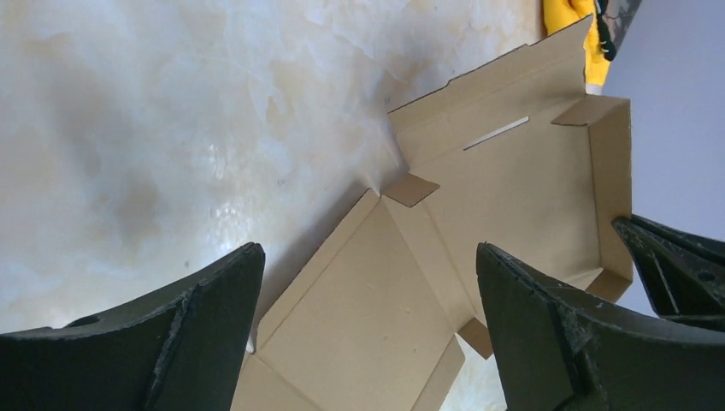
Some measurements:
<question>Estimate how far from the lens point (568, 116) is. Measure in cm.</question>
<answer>Roughly 24.5 cm.</answer>
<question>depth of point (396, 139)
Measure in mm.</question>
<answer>About 270 mm from the camera.</answer>
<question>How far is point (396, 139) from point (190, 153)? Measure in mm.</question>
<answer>~145 mm</answer>
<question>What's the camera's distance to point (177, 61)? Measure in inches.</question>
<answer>It's 6.3 in away.</answer>
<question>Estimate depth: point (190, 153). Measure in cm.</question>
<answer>17.0 cm.</answer>
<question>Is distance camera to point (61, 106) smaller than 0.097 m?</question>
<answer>nope</answer>
